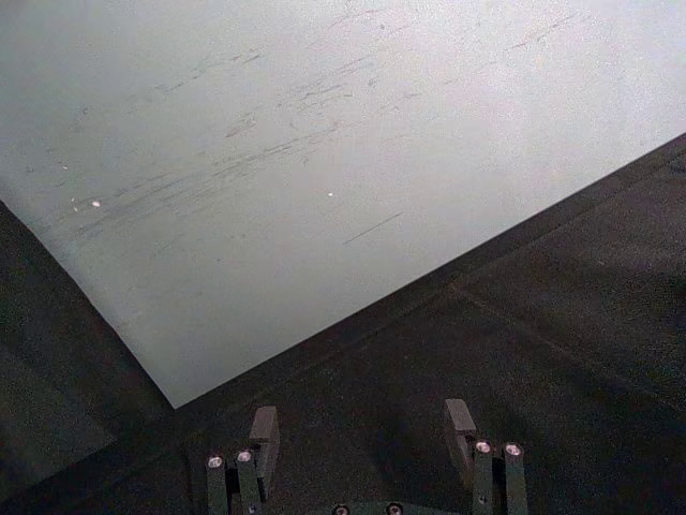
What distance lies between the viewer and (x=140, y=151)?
24.22 inches

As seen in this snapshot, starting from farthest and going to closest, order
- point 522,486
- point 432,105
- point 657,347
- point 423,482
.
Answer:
point 432,105 → point 657,347 → point 423,482 → point 522,486

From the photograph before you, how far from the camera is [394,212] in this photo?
2.561 ft

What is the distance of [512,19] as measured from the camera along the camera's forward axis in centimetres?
74.4

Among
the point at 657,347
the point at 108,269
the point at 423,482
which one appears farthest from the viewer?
the point at 108,269

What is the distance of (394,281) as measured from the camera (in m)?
0.825

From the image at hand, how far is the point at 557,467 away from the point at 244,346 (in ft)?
1.978

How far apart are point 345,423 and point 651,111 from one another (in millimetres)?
992

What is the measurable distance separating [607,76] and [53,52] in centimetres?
96.7

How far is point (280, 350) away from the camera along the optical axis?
0.787m

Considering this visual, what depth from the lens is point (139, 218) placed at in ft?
2.106

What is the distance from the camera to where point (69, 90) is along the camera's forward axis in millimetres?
564

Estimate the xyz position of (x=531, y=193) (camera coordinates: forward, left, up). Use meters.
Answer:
(0.873, -0.387, 0.120)

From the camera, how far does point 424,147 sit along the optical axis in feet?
2.496

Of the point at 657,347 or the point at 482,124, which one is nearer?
the point at 657,347

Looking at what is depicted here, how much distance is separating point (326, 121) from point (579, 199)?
0.395 meters

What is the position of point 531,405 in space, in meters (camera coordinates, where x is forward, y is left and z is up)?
(0.284, -0.126, -0.104)

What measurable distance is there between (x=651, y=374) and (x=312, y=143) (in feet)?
1.816

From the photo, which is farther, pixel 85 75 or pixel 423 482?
pixel 85 75

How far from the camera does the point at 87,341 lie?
0.611 meters

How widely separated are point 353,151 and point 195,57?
0.279 metres

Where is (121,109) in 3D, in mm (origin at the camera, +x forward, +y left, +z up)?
(591, 314, 199)

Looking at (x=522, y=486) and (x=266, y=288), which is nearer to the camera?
(x=522, y=486)
